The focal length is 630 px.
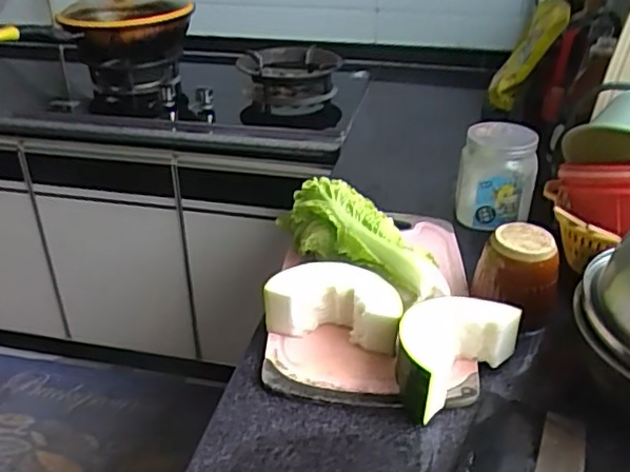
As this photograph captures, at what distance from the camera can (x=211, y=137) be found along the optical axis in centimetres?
130.1

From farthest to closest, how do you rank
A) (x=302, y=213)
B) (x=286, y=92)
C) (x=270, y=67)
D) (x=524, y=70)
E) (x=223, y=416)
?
(x=270, y=67) → (x=286, y=92) → (x=524, y=70) → (x=302, y=213) → (x=223, y=416)

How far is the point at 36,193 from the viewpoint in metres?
1.514

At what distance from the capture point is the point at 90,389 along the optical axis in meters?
1.733

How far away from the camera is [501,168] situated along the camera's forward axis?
891 millimetres

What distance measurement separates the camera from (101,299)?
1.669 meters

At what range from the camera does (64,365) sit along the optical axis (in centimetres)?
184.4

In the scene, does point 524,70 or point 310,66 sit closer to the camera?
point 524,70

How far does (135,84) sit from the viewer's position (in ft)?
4.592

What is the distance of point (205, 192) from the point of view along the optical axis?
4.587 ft

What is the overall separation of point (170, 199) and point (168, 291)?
0.944 feet

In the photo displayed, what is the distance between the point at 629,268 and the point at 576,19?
69.1 cm

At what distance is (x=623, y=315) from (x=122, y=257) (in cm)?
125.0

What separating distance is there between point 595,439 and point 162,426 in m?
1.269

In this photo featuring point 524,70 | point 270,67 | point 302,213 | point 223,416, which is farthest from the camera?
point 270,67

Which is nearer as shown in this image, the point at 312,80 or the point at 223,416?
the point at 223,416

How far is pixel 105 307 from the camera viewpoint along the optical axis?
168.0cm

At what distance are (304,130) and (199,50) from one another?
0.621 meters

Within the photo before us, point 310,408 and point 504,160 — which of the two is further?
point 504,160

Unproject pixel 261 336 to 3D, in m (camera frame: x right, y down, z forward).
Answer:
(-0.063, 0.118, 0.742)

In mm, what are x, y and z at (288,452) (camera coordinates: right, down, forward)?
(-26, 206, 599)

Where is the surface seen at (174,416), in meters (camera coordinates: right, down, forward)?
(-0.374, 0.480, 1.675)

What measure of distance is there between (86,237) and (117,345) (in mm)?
338
